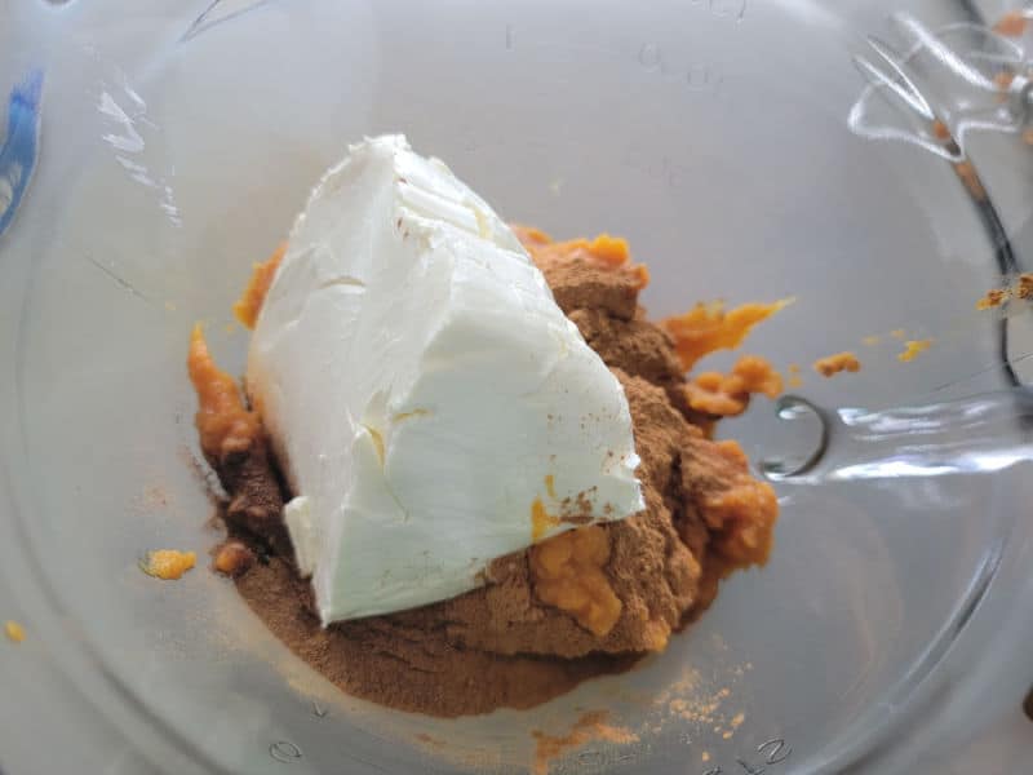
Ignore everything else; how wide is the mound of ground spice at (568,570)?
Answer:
92 millimeters
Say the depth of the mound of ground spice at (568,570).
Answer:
196 millimeters
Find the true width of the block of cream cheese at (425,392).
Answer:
72 millimeters
